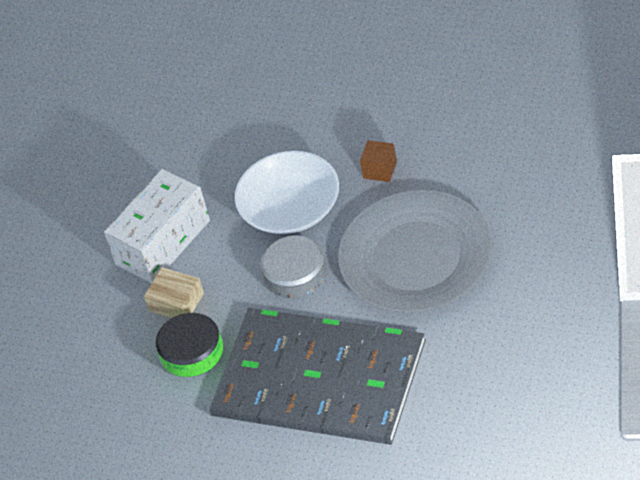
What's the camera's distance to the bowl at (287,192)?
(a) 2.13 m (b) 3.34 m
b
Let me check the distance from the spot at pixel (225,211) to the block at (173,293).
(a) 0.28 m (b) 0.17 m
b
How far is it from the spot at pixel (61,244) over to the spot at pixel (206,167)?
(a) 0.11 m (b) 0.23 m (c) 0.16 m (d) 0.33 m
b
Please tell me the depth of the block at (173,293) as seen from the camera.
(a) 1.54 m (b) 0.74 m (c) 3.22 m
c
